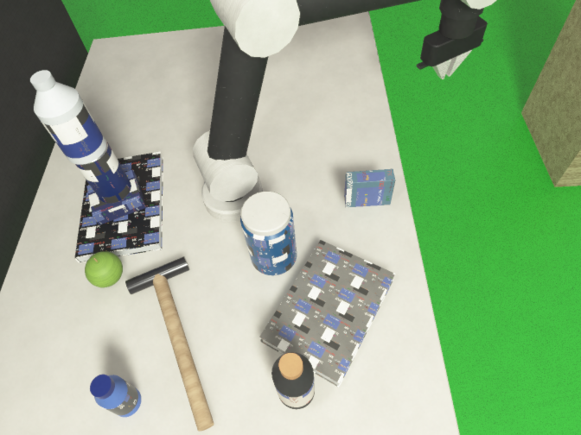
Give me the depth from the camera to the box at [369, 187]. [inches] roughly 31.4 inches
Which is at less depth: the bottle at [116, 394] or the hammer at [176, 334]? the bottle
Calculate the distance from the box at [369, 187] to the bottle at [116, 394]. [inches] roughly 20.5 inches
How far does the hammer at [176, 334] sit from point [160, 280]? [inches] roughly 4.1 inches
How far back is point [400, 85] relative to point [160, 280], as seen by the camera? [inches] roughly 55.4 inches
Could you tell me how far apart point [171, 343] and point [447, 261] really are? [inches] roughly 47.0 inches
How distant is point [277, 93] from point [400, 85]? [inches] roughly 51.0 inches
